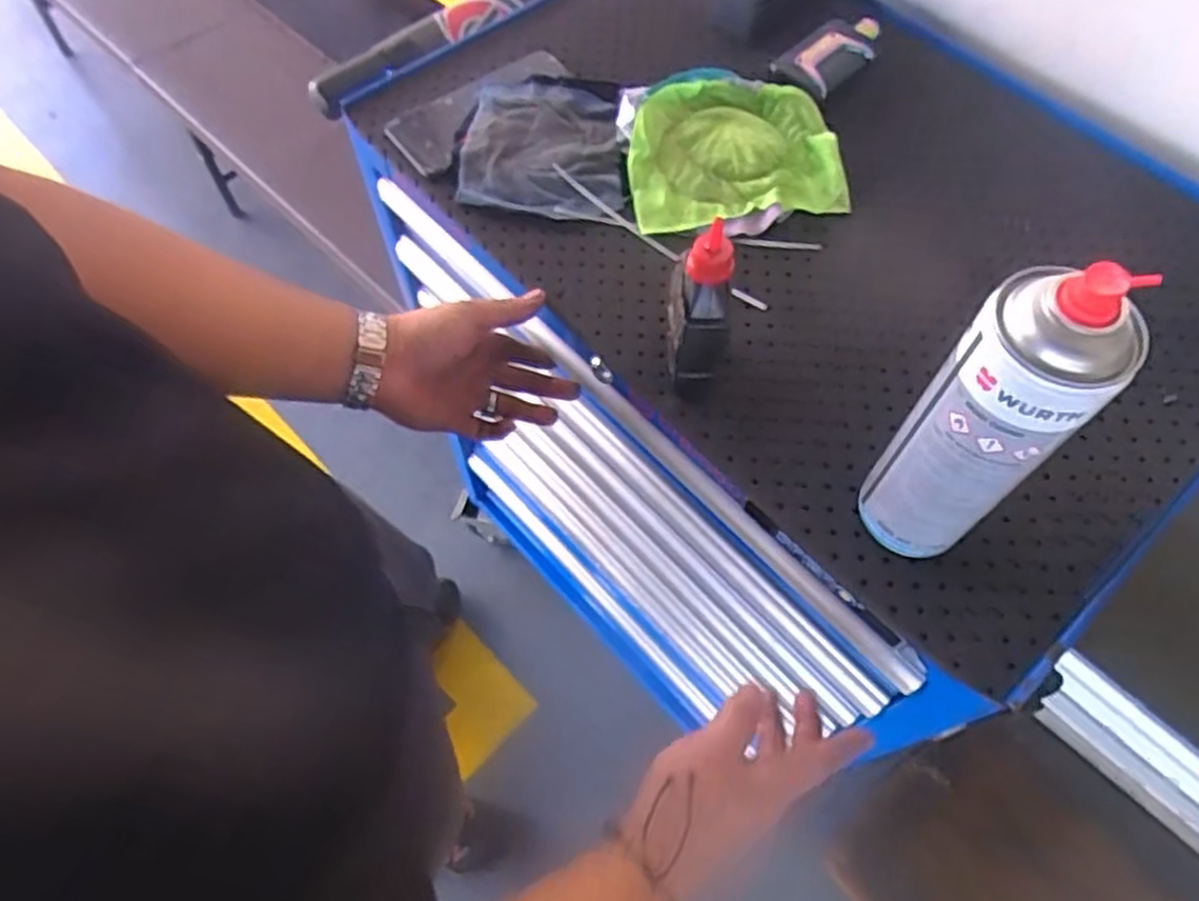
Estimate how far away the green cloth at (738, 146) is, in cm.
64.1
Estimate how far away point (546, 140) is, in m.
0.640
